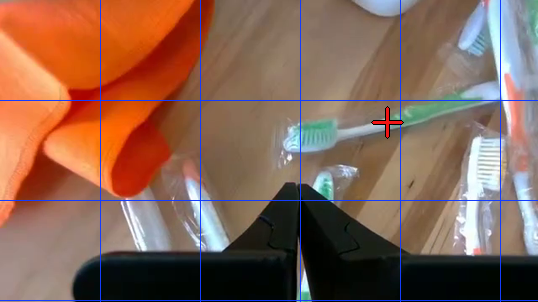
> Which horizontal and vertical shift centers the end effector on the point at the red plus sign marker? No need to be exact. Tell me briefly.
6cm to the right and 2cm up, roughly.
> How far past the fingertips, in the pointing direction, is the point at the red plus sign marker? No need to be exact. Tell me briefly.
Around 6cm forward.
